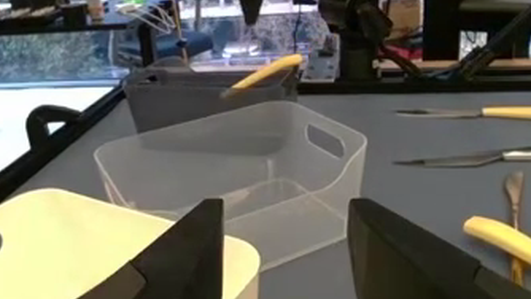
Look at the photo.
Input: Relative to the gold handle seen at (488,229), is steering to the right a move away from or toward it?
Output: toward
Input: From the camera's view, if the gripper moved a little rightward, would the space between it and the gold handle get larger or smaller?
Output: smaller
